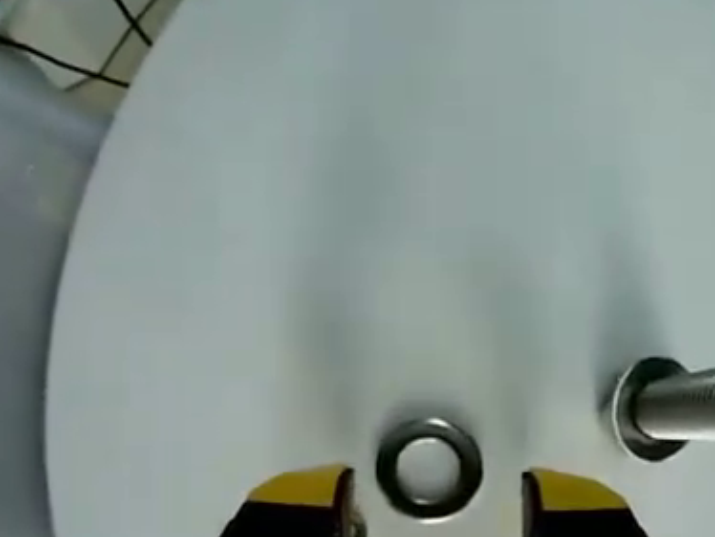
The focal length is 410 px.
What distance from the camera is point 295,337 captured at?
0.147 m

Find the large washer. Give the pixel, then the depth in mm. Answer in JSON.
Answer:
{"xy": [429, 467], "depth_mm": 122}

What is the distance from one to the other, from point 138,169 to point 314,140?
106mm

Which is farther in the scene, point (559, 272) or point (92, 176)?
point (92, 176)

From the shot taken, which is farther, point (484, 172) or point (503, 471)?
point (484, 172)

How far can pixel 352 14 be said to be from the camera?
212 mm

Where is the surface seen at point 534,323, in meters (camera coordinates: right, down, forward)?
(0.061, 0.019, 0.131)

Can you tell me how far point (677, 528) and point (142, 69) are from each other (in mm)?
396

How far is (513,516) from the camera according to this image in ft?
0.359

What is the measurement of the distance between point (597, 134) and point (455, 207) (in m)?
0.078

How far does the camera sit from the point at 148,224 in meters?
0.183

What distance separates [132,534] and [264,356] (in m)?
0.109

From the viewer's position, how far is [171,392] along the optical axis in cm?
15.0

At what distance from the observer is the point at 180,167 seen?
19.2 centimetres

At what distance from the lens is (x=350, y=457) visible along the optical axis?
0.128m

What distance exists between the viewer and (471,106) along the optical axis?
0.169 m

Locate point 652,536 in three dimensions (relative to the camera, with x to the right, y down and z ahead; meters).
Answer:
(0.103, 0.097, 0.093)

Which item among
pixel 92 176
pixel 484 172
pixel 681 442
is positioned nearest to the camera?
pixel 681 442

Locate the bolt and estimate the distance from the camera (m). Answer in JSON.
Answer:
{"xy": [702, 400], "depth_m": 0.065}
